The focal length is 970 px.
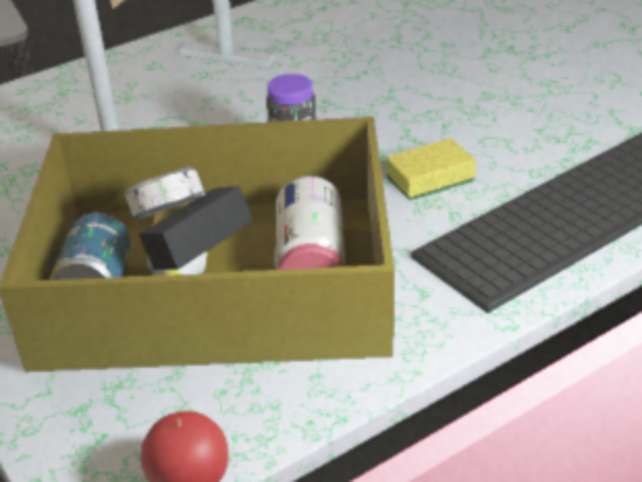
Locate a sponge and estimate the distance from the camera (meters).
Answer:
(431, 169), 1.261 meters

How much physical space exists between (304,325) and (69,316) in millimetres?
243

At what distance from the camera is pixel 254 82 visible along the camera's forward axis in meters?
1.539

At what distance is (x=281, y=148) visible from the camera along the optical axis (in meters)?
1.218

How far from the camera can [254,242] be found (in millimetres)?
1205

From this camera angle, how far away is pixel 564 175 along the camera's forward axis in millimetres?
1268

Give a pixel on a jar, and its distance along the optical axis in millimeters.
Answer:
(308,225), 1095 millimeters

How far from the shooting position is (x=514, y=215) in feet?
3.970

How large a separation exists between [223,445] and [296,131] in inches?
18.12

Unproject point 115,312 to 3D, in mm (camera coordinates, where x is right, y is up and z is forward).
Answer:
(-212, -74, 990)

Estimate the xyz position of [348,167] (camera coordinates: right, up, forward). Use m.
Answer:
(0.033, 0.093, 1.238)

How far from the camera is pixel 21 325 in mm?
997

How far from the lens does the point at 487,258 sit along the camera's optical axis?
1.140m

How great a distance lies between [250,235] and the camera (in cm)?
121.5

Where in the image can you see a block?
(196, 227)
